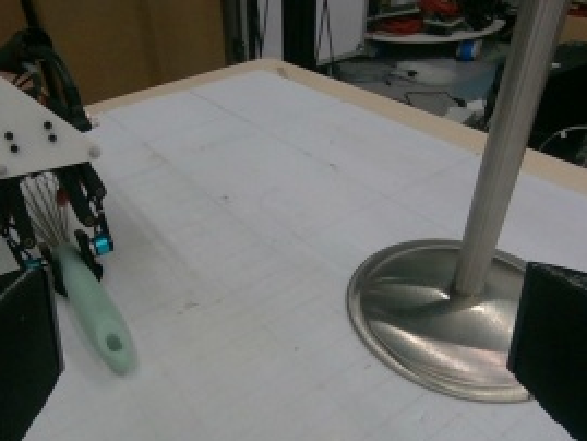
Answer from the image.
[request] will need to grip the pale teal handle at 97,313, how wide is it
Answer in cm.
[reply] Around 2.5 cm across.
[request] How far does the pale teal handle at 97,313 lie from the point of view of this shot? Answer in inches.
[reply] It's 12.1 in away.
